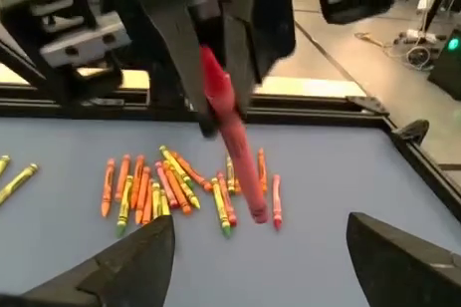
end effector to the red crayon @ column 218, row 89 axial:
1.1 cm
the red crayon @ column 218, row 89 left-right relation to gripper:
left
fingers-to-red crayon @ column 218, row 89 vertical offset, gripper frame:
4.5 cm up
